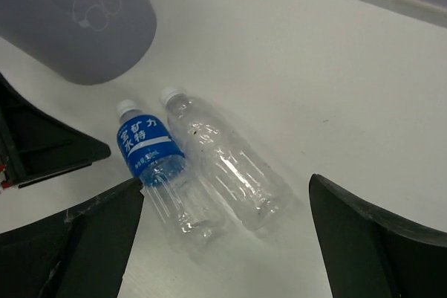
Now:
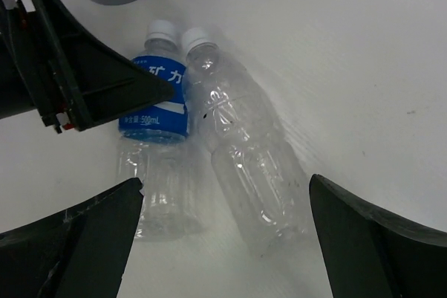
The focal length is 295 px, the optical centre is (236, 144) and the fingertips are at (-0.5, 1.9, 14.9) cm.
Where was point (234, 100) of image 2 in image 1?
[207, 124]
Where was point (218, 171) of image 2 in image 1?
[208, 173]
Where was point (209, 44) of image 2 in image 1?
[179, 95]
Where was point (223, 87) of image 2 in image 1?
[198, 118]
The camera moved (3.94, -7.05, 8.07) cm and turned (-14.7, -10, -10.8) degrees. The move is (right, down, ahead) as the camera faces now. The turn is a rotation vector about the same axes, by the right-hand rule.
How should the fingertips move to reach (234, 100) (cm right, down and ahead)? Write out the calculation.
Same point in image 1: (207, 124)
Lens distortion: small
With the camera's turn undone = (207, 124) rotated by (14.7, 10, 10.8) degrees = (270, 45)
Shift in y = 45 - 100 = -55 px
Pixels from centre = 45 - 144 = -99 px
Depth = (focal length * move down - pixels from centre * move ahead) / shift = (295 * (-7.05) - (-99) * 8.07) / (-55) = (-2079.75 - (-798.93)) / (-55) = -1280.82 / (-55) = 23.3 cm
Right of the camera = (x - centre x) * depth / focal length = (234 - 236) * 23.3 / 295 = -0.2 cm
Down from the camera = (y - centre y) * depth / focal length = (100 - 144) * 23.3 / 295 = -3.5 cm
Offset = (right, down, depth) - fingertips = (-0.2, -3.5, 23.3) - (-0.5, 1.9, 14.9) = (0.3, -5.4, 8.4) cm
Between the fingers? no
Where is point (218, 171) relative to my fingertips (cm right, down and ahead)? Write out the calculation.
Same point in image 1: (208, 173)
Lens distortion: small
With the camera's turn undone = (208, 173) rotated by (14.7, 10, 10.8) degrees = (262, 96)
Shift in y = 96 - 171 = -75 px
Pixels from centre = 96 - 144 = -48 px
Depth = (focal length * move down - pixels from centre * move ahead) / shift = (295 * (-7.05) - (-48) * 8.07) / (-75) = (-2079.75 - (-387.36)) / (-75) = -1692.39 / (-75) = 22.6 cm
Right of the camera = (x - centre x) * depth / focal length = (218 - 236) * 22.6 / 295 = -1.4 cm
Down from the camera = (y - centre y) * depth / focal length = (171 - 144) * 22.6 / 295 = 2.1 cm
Offset = (right, down, depth) - fingertips = (-1.4, 2.1, 22.6) - (-0.5, 1.9, 14.9) = (-0.9, 0.2, 7.7) cm
Between the fingers? no
